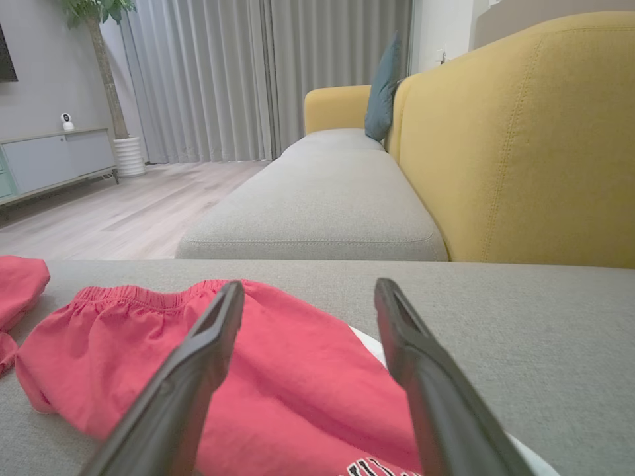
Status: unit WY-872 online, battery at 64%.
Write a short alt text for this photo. A gripper reaches over red clothing lying on a grey and yellow sofa in a living room.
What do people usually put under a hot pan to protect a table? A trivet or heatproof mat
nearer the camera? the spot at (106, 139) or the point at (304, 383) point at (304, 383)
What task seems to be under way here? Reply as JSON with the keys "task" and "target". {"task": "picking up or folding clothes", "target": "red garment"}
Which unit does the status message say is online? WY-872
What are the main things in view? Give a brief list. Sofa, cushion, red clothing, curtains, potted plant, low cabinet, gripper fingers
